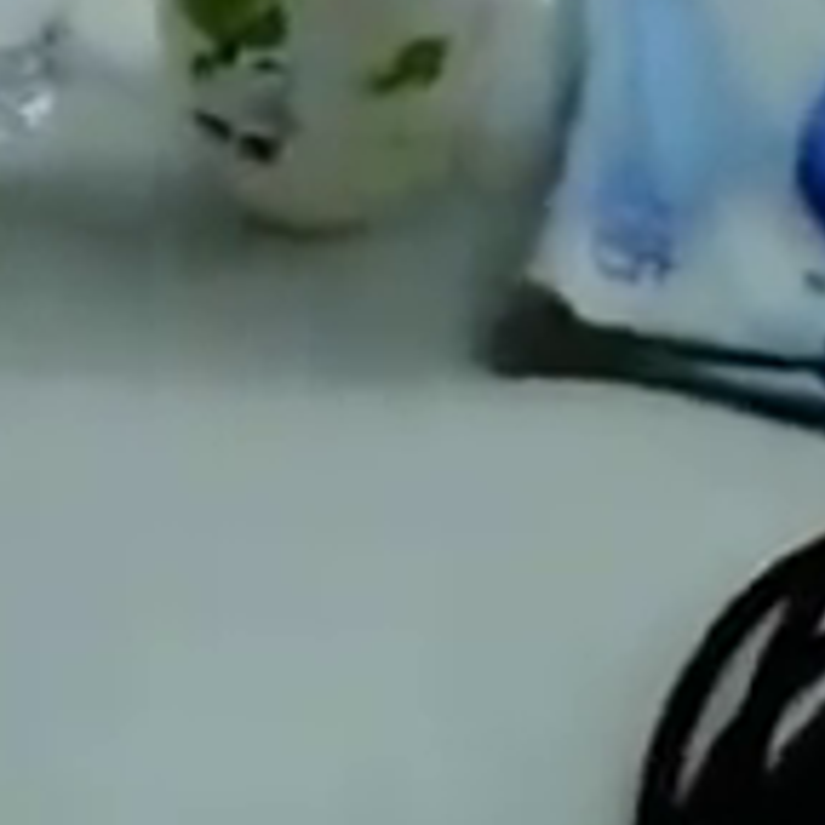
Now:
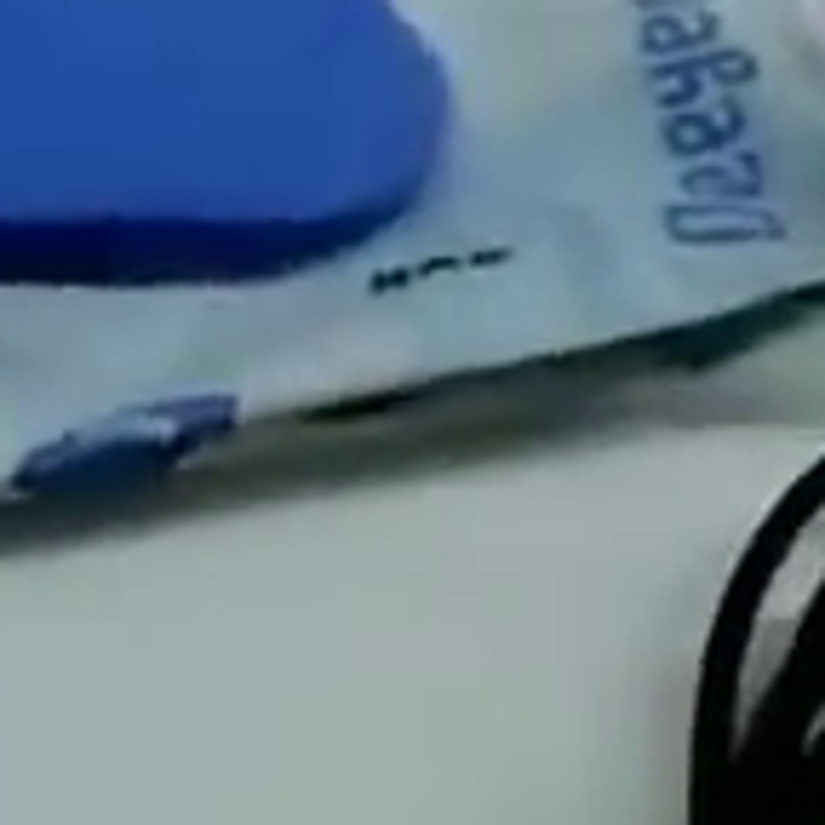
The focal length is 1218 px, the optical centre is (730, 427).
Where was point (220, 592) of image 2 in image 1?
out of view
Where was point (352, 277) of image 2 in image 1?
out of view
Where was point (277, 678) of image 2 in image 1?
out of view
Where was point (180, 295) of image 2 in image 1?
out of view
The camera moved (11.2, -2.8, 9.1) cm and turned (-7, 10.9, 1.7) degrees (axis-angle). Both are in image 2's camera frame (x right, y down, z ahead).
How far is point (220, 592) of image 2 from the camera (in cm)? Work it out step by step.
Match in image 1: out of view, so can't triangulate
Estimated depth ~ 12.6 cm
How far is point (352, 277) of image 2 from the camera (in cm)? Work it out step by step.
Match in image 1: out of view, so can't triangulate
Estimated depth ~ 14.7 cm
